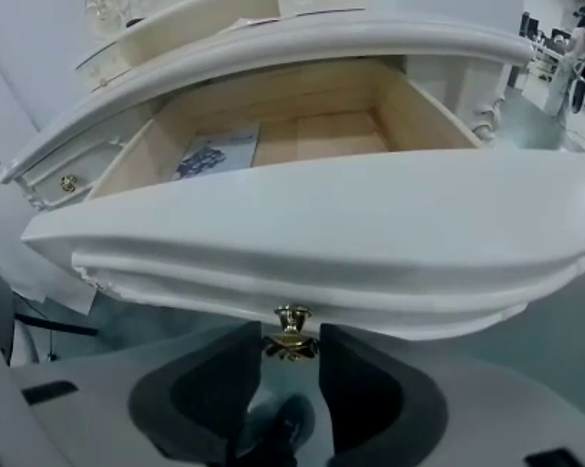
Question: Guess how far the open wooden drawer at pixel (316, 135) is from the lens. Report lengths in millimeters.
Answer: 268 millimeters

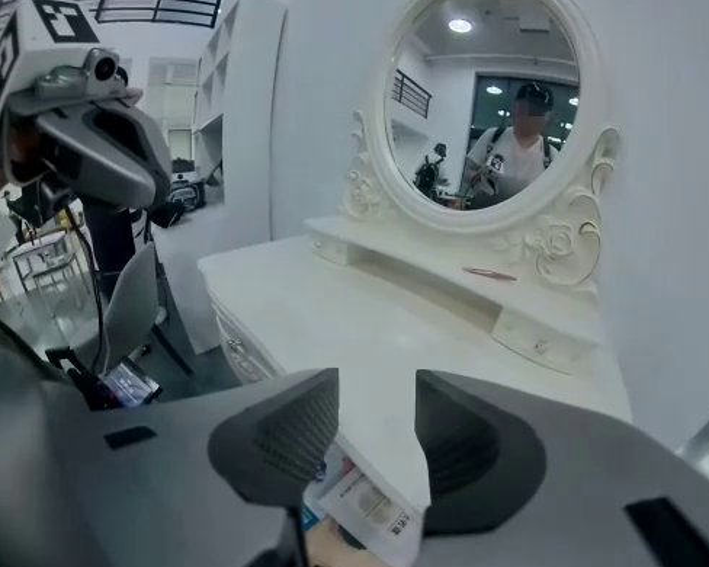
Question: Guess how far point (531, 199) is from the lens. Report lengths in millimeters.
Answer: 314 millimeters

